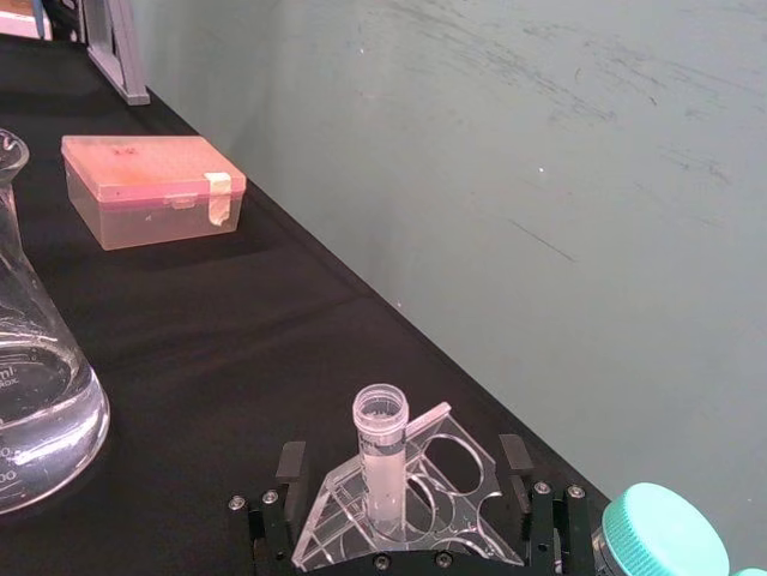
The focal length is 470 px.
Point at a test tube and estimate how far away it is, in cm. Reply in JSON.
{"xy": [379, 408], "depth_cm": 16.5}
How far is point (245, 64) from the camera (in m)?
1.055
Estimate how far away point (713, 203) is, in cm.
52.7
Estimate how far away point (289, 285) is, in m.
0.394
